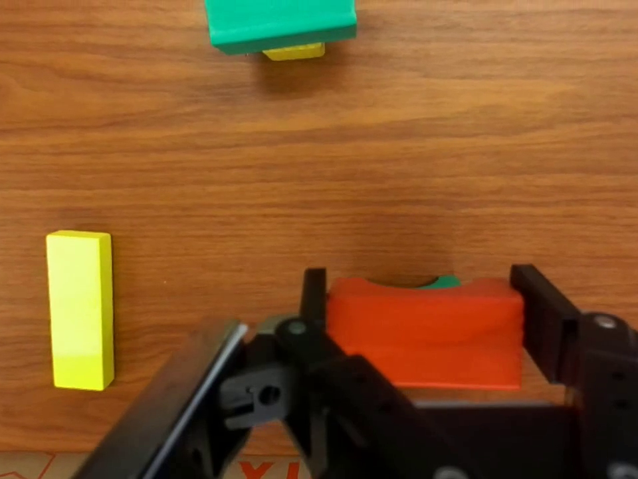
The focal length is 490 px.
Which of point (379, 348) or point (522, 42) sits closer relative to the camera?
point (379, 348)

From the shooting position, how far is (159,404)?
0.310 ft

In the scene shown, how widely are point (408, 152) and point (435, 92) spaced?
3.4 centimetres

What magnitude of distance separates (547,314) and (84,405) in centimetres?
29.0

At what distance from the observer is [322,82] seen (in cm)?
26.1

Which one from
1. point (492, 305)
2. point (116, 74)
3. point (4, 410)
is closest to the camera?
point (492, 305)

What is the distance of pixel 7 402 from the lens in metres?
0.318

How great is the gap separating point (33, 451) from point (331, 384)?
0.321 meters

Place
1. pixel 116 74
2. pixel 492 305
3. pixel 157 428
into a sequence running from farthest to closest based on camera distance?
1. pixel 116 74
2. pixel 492 305
3. pixel 157 428

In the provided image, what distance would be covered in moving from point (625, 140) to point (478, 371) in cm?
17.9

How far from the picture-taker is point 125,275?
29.3 centimetres

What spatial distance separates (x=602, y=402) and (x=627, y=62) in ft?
0.750

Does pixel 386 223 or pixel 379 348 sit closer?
pixel 379 348

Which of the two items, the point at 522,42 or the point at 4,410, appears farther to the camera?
the point at 4,410

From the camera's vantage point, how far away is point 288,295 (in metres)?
0.288

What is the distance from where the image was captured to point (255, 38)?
20.1 centimetres

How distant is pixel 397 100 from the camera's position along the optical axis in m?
0.259

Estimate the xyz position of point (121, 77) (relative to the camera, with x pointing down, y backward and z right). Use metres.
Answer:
(-0.088, -0.269, -0.106)

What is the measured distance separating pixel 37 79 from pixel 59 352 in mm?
153

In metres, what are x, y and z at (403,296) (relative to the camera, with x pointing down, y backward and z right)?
(0.018, -0.156, 0.027)

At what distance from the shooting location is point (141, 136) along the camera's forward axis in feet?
0.902

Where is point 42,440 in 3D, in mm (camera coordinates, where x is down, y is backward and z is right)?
(129, -323, -178)

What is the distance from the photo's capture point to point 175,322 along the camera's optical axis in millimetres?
297
